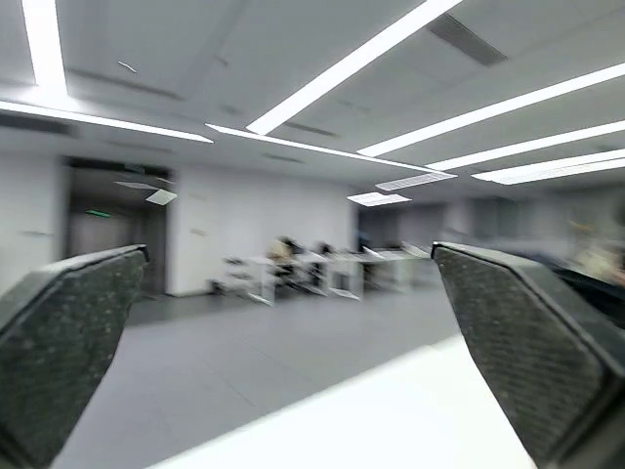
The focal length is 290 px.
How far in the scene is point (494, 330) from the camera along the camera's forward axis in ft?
0.269

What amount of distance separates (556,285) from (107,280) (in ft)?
0.398

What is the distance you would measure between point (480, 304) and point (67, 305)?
0.112m

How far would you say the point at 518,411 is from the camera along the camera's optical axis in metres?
0.078

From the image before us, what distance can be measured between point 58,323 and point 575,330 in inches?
4.81

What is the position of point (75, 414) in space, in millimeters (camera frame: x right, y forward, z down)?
(-66, 83, 48)

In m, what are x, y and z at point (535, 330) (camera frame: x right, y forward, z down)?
(0.055, 0.071, 0.021)

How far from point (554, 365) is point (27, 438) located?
0.414ft

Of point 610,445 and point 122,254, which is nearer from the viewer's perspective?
point 610,445

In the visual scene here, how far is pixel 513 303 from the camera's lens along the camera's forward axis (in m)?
0.076

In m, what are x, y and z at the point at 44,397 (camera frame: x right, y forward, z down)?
(-0.066, 0.073, 0.038)

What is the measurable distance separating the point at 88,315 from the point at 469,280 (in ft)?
0.362

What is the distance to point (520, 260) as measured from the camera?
0.258 feet

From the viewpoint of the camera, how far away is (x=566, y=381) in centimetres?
6.6

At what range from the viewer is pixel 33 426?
7.1cm

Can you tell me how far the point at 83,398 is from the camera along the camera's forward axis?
8.5cm

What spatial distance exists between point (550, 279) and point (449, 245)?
1.15 inches

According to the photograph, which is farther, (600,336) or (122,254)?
(122,254)

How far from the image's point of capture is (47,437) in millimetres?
75

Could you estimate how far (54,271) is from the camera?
0.076 meters
